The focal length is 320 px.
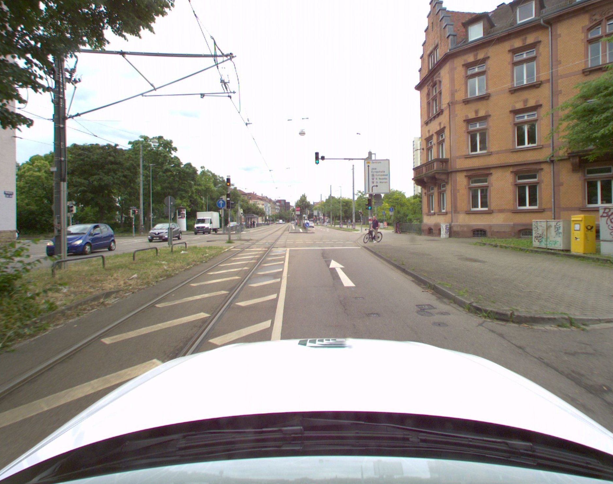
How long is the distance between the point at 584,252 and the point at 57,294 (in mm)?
13745

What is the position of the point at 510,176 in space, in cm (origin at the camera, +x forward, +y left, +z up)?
(1881, -1264, 401)

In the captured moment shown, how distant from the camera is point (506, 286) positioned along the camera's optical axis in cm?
631

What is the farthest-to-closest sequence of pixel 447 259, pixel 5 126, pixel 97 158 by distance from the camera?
pixel 97 158
pixel 447 259
pixel 5 126

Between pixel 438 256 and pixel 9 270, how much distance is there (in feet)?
35.8

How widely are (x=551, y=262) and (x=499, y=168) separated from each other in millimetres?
12818

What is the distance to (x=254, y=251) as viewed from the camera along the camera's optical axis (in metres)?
15.8

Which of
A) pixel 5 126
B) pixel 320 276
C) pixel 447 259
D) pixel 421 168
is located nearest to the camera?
pixel 5 126

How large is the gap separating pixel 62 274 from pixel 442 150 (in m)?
23.6

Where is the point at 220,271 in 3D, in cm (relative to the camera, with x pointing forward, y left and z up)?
(964, 252, -84)

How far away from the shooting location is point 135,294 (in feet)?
22.2

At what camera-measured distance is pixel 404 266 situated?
9193mm

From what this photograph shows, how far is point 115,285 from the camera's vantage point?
7242 millimetres

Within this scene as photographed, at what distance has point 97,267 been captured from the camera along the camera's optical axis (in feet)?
32.9

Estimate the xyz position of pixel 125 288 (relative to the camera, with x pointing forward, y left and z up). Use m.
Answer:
(7.04, 3.83, -0.96)

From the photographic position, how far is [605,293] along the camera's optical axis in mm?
5797

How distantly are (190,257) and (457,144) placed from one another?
1830 cm

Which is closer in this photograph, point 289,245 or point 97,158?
point 289,245

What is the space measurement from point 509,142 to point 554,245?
10.6 meters

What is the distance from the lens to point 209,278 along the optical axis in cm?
856

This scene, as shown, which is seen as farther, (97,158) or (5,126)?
(97,158)

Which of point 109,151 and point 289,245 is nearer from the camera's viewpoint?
point 289,245

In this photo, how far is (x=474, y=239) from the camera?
18.1 meters
